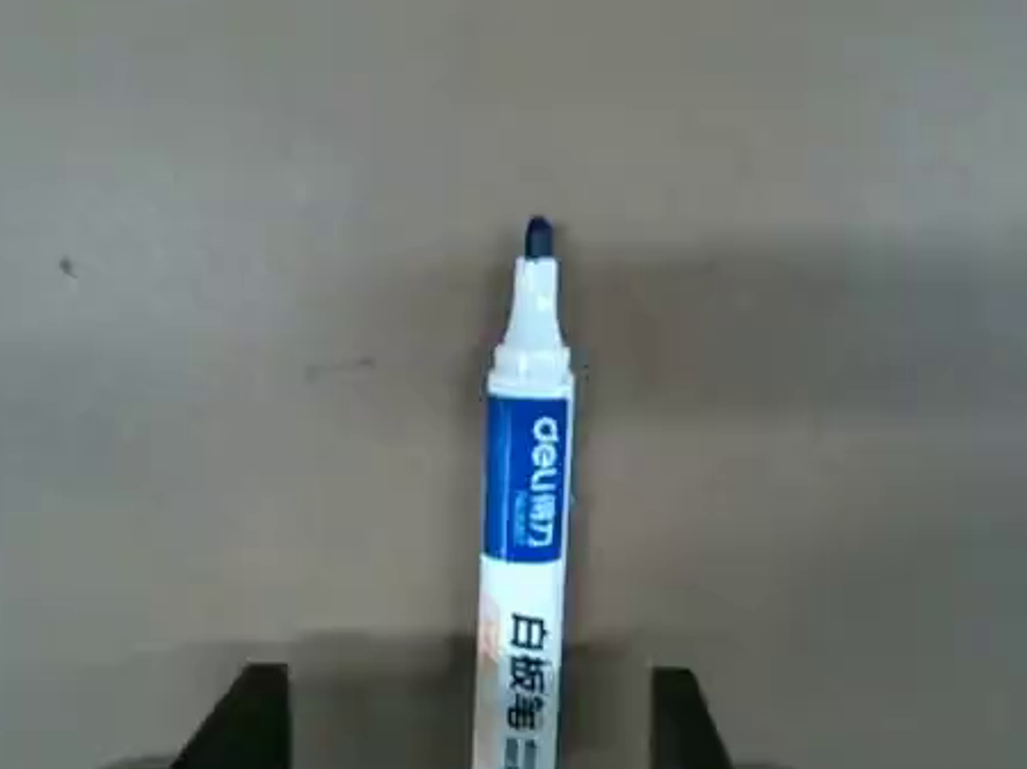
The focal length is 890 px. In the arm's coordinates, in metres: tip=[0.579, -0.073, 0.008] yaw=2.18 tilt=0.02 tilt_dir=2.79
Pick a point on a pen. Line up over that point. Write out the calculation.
Pen: at (521, 608)
Where the gripper would land: (472, 701)
Error right in the picture ≈ 0.010 m
Error up in the picture ≈ 0.019 m
Picture right, in the arm's axes = (cos(yaw), sin(yaw)) = (cos(2.18), sin(2.18)) = (-0.572, 0.820)
Picture up, in the arm's axes = (-sin(yaw), cos(yaw)) = (-0.820, -0.572)
Move = error right × picture right + error up × picture up = 0.010 × (-0.572, 0.820) + 0.019 × (-0.820, -0.572) = (-0.021, -0.003) m
Target = tip + move = (0.579, -0.073) + (-0.021, -0.003) = (0.558, -0.076) m
Distance to move = √((-0.021)² + (-0.003)²) = 0.021 m
Lined up already (within 0.02 m)? 0.021 ≥ 0.02, so no
